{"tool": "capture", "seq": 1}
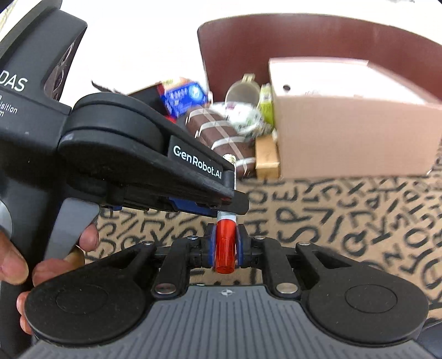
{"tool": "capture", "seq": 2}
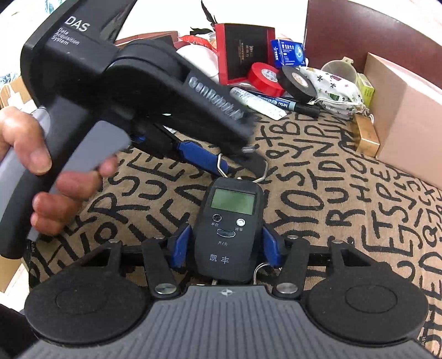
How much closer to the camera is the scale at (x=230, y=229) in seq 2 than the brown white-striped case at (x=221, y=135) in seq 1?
17.5 centimeters

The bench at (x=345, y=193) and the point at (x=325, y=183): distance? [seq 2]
2.5 centimeters

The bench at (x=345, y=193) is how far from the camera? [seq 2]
18.9 centimeters

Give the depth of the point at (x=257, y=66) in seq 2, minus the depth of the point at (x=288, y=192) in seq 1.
5.9 centimeters

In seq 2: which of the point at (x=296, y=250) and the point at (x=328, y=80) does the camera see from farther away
the point at (x=328, y=80)

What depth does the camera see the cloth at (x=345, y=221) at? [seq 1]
19.8 centimeters

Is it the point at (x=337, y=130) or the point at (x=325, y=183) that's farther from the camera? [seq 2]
the point at (x=337, y=130)

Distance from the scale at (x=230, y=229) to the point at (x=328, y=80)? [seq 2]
31.9 centimeters

